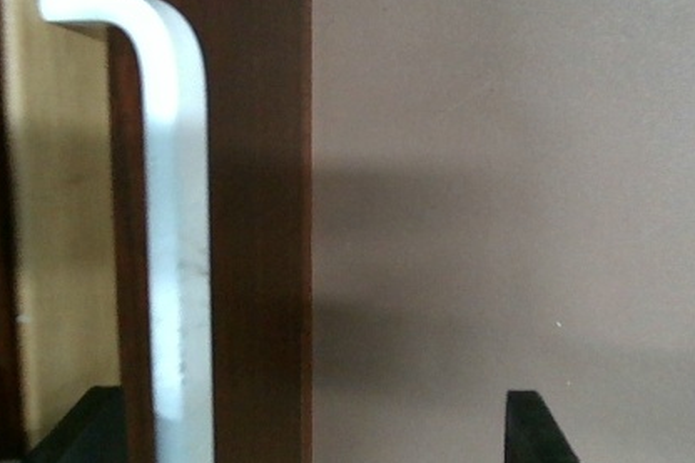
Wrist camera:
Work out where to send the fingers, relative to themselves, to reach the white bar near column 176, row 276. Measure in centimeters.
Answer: The move that takes the tool tip to the white bar near column 176, row 276, in its own frame, is 2.6 centimetres left, 4.6 centimetres up and 3.0 centimetres back.
